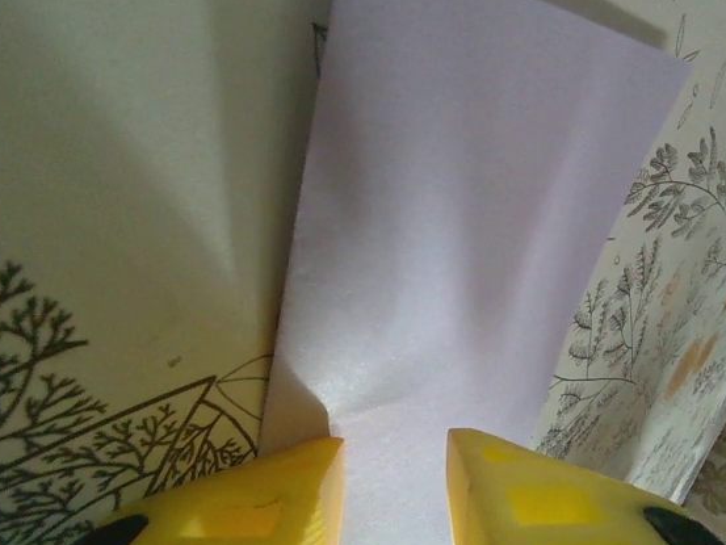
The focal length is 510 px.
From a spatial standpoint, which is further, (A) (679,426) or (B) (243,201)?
(A) (679,426)

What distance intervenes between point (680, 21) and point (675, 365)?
7.78 inches

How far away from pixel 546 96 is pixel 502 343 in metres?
0.06

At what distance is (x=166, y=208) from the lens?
2.20 inches

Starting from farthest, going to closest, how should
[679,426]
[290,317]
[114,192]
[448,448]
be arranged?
[679,426] → [448,448] → [290,317] → [114,192]

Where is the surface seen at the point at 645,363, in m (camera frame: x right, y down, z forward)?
(0.121, 0.039, 0.214)

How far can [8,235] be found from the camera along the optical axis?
4.8 centimetres

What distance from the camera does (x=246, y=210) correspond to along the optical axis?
0.06 meters

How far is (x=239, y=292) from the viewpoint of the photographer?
6.6 centimetres

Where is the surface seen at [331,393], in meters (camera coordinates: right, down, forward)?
(-0.005, 0.020, 0.085)

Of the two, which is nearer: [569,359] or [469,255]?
[469,255]

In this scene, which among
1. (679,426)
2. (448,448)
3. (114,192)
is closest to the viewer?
(114,192)

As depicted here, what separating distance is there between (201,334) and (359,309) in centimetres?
2.5

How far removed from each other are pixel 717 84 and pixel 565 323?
85mm

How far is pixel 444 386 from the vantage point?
0.11 meters

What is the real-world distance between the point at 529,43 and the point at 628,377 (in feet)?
0.56

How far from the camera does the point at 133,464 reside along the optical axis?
66 millimetres

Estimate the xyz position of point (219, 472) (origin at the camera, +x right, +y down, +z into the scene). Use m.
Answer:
(-0.021, 0.030, 0.077)

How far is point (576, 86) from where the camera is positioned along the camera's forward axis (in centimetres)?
9.4

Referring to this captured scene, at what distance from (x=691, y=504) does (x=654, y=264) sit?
0.63m

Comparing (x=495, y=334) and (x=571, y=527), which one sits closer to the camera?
(x=571, y=527)

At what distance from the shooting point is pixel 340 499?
0.10 metres

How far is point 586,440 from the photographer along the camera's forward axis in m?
0.20
